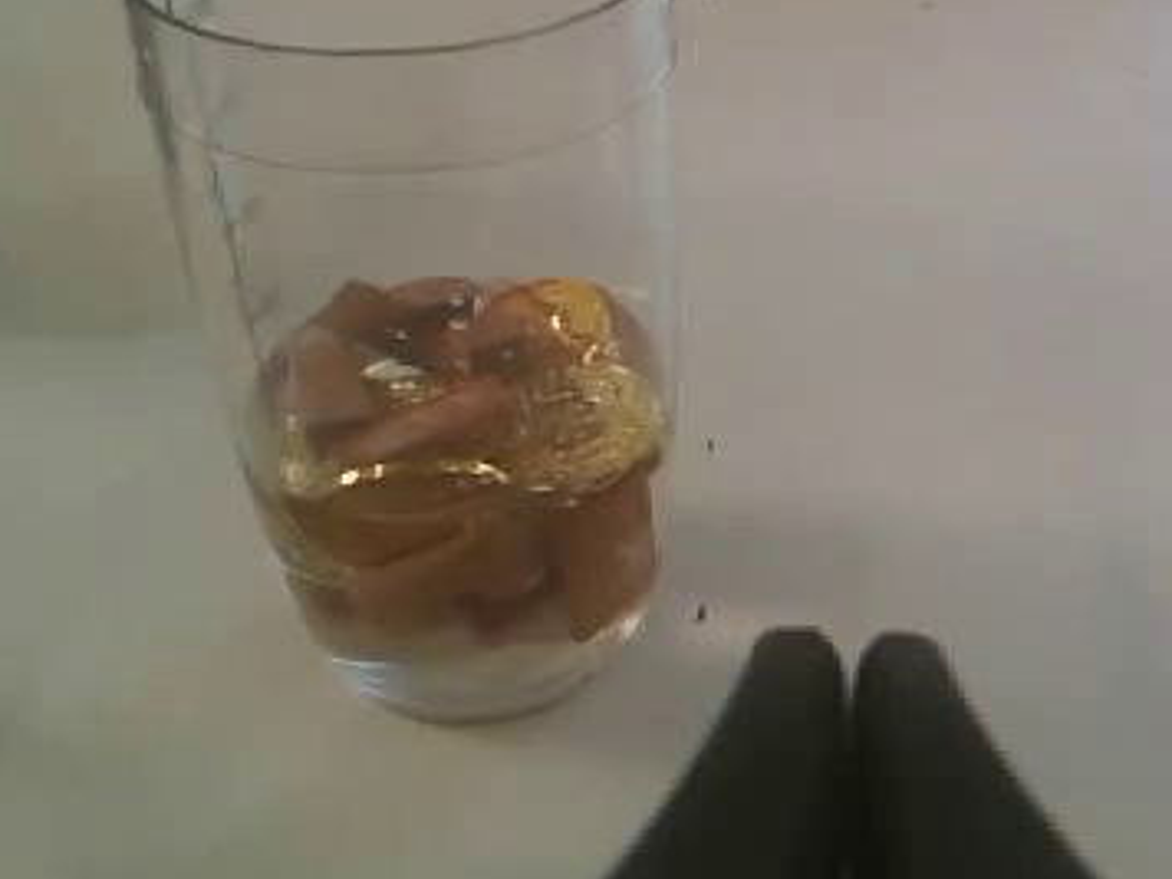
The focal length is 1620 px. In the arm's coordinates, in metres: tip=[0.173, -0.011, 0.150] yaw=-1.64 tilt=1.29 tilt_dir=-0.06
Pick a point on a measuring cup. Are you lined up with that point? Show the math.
Measuring cup: at (429, 288)
Where the gripper would land if it went straight down: below the picture
Error right in the picture: about -0.066 m
Error up in the picture: about 0.143 m
Picture right, in the arm's axes = (cos(yaw), sin(yaw)) = (cos(-1.64), sin(-1.64)) = (-0.069, -0.998)
Picture up, in the arm's axes = (-sin(yaw), cos(yaw)) = (0.998, -0.069)
Move = error right * picture right + error up * picture up = -0.066 * (-0.069, -0.998) + 0.143 * (0.998, -0.069) = (0.147, 0.056) m
Goal = tip + move = (0.173, -0.011) + (0.147, 0.056) = (0.320, 0.045) m
Length of the move = sqrt(0.147^2 + 0.056^2) = 0.157 m
Lined up (within 0.02 m)? 0.157 >= 0.02, so no
